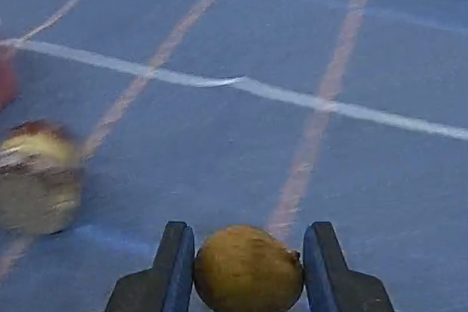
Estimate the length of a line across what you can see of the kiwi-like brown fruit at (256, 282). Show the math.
Physical size ≈ 2.7 cm
Opposite edges: (203, 245), (291, 307)
Apparent size = √((291 − 203)² + (307 − 245)²) = 108 px
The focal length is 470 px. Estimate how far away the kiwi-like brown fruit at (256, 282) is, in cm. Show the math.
Depth = focal length × physical size ÷ apparent size = 470 × 2.7 ÷ 108 = 11.8 cm
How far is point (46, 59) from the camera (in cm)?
24.8
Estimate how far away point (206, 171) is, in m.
0.184
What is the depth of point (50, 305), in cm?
14.2
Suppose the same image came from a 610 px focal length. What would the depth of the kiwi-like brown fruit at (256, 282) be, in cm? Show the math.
Depth = focal length × physical size ÷ apparent size = 610 × 2.7 ÷ 108 = 15.2 cm
